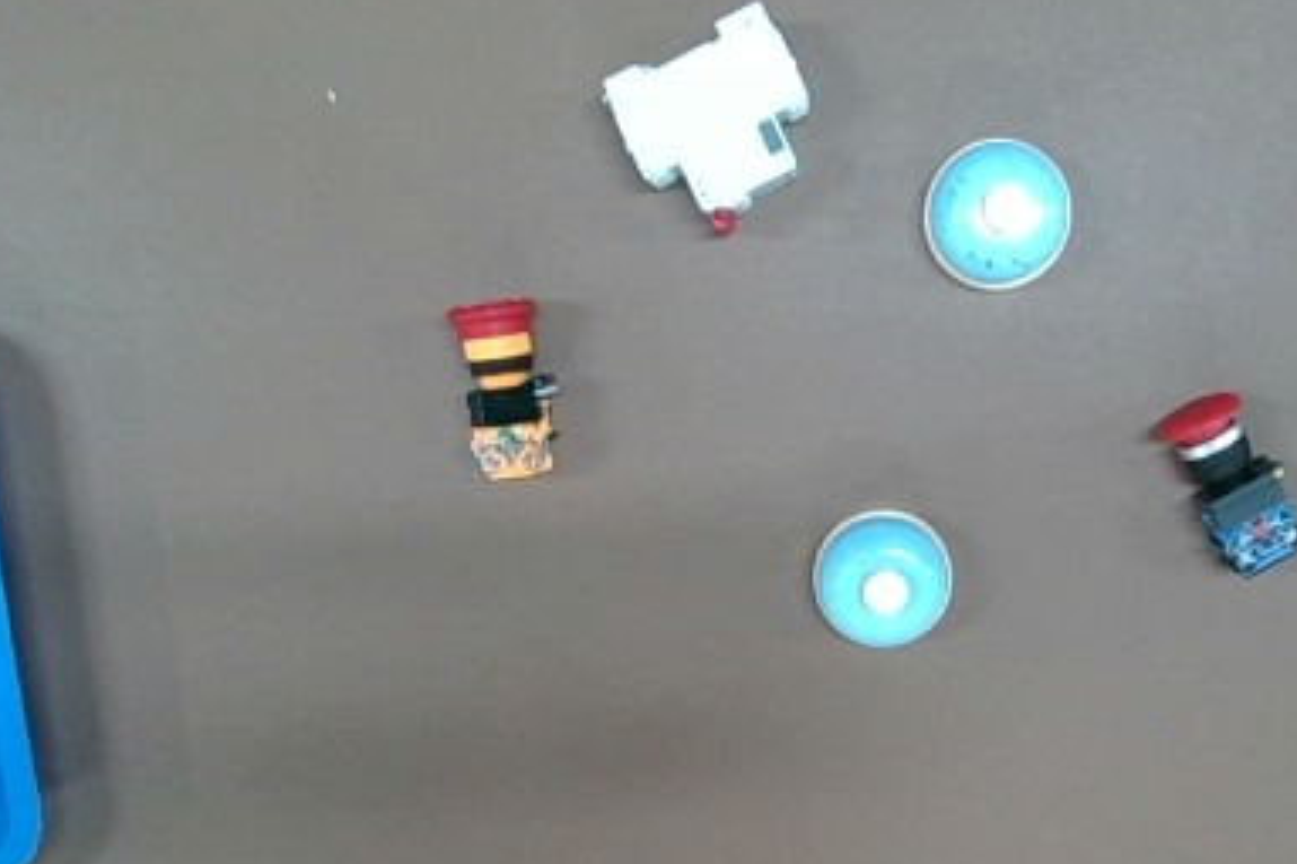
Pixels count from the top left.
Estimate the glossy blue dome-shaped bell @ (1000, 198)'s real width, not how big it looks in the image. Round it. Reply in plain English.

Measured across, the glossy blue dome-shaped bell @ (1000, 198) comes to 6 cm.

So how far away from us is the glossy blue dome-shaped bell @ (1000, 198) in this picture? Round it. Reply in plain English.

The glossy blue dome-shaped bell @ (1000, 198) lies at roughly 54 cm from the camera.

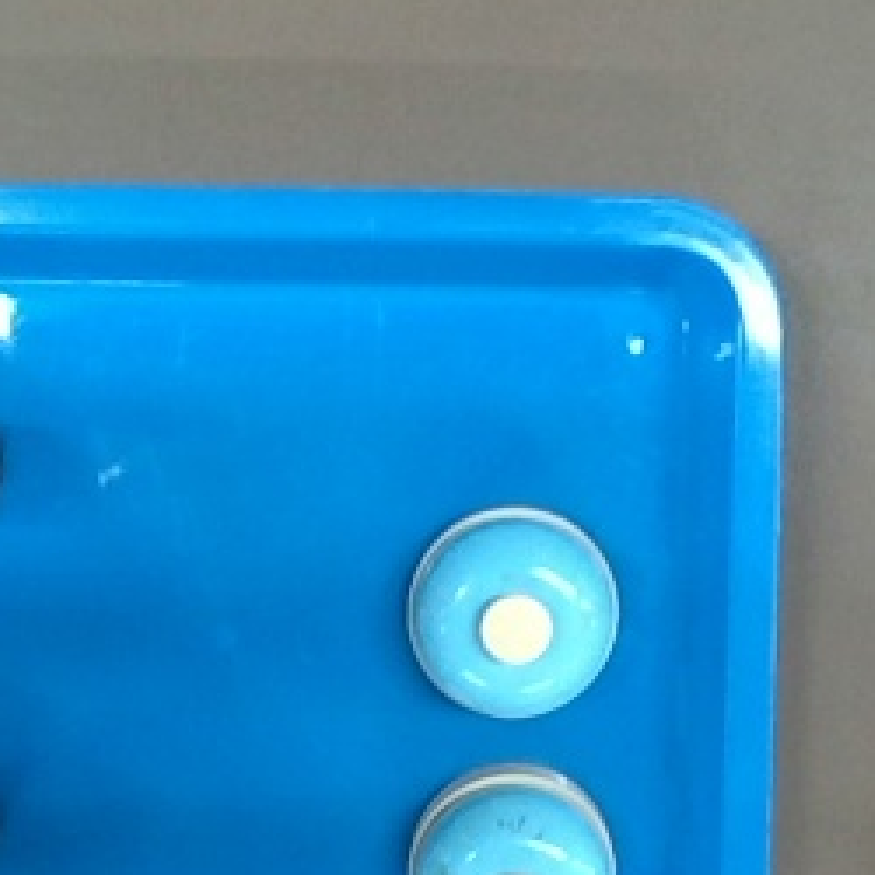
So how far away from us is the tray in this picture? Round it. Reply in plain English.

The tray lies at roughly 41 cm from the camera.

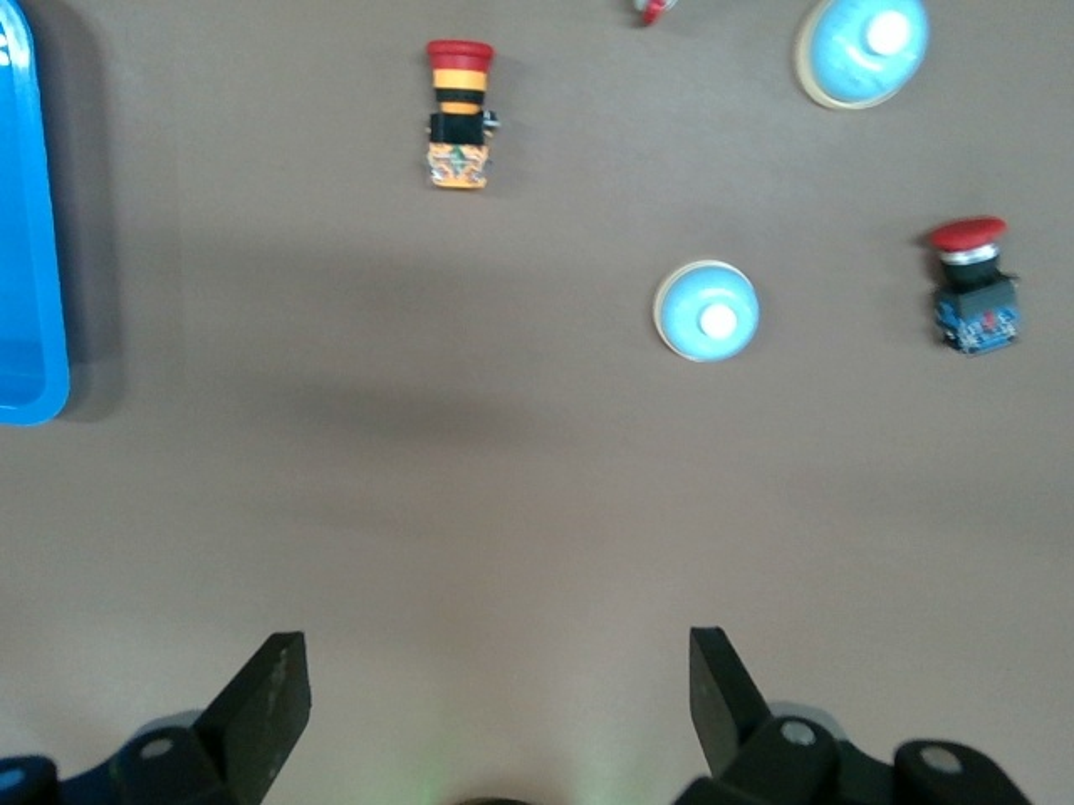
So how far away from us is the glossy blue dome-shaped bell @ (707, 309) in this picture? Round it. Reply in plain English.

The glossy blue dome-shaped bell @ (707, 309) lies at roughly 38 cm from the camera.

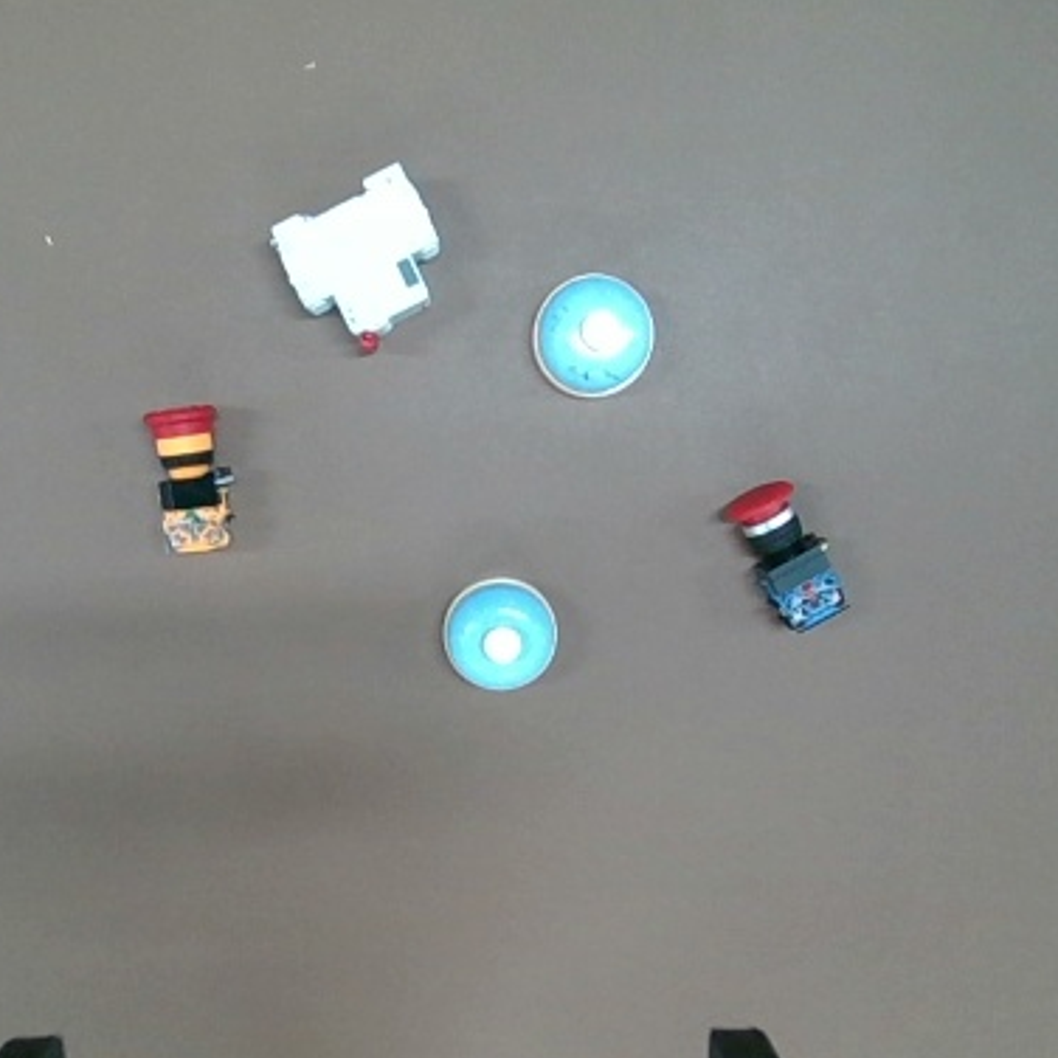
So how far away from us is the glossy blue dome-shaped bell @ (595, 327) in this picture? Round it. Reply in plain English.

The glossy blue dome-shaped bell @ (595, 327) lies at roughly 56 cm from the camera.

